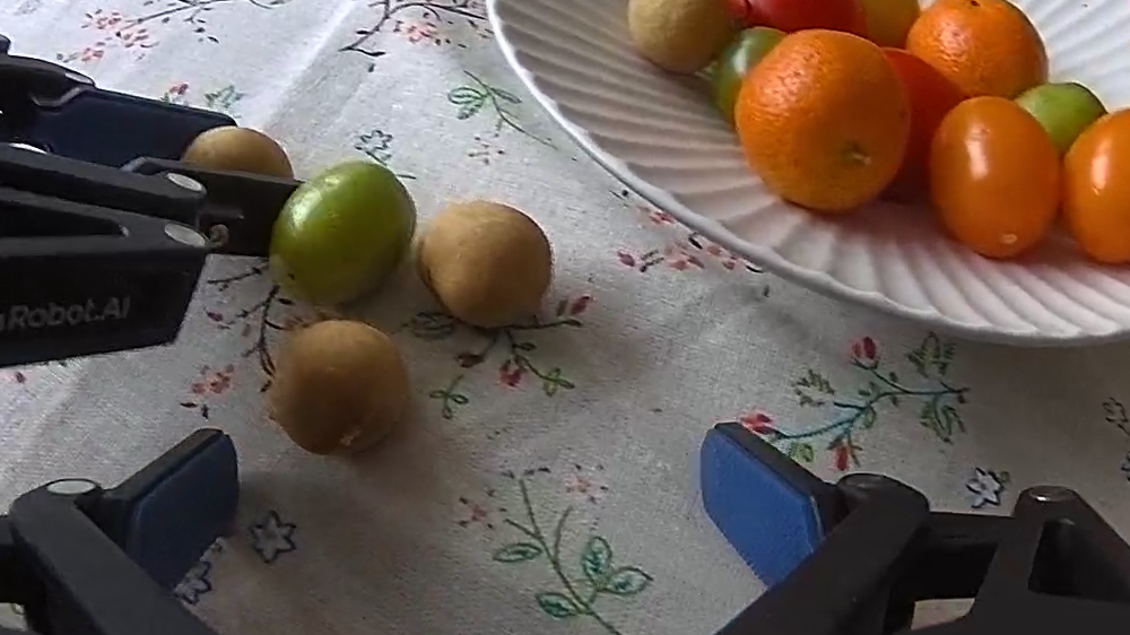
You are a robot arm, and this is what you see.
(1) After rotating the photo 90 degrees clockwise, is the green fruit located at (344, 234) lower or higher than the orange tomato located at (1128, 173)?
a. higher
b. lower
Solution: a.
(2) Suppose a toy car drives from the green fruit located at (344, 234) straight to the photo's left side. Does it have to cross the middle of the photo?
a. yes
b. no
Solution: b.
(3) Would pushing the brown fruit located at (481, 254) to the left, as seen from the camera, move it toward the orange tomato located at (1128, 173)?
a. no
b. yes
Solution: a.
